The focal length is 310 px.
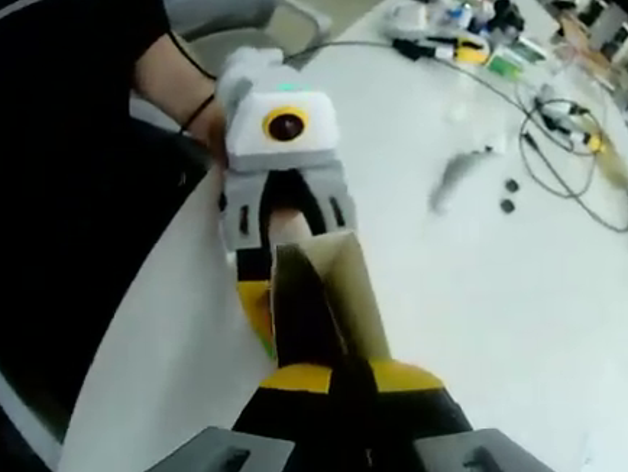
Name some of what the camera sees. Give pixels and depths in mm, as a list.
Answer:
- box [330,293]: 118 mm
- bench [540,322]: 295 mm

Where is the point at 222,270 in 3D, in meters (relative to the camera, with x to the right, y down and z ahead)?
(-0.083, 0.031, 0.267)

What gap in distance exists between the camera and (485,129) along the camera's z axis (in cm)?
43.6

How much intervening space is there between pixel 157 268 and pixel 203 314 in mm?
62

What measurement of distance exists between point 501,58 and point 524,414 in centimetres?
69.0

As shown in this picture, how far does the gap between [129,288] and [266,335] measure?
0.513ft

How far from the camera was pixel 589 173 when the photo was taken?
471mm

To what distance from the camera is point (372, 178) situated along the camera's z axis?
34.2 cm

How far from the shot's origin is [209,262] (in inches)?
10.53

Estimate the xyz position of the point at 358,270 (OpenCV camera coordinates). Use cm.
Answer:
(1.7, 1.3, 11.9)

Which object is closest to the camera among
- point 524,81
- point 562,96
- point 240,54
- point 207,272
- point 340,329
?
point 340,329

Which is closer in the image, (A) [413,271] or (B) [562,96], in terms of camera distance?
(A) [413,271]

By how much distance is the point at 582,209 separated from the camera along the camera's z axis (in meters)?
0.412

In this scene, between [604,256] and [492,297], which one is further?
[604,256]

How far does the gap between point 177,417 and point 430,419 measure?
223 millimetres

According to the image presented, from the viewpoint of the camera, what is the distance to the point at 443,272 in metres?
0.304

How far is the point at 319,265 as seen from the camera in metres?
0.121

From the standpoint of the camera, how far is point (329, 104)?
18.2 centimetres
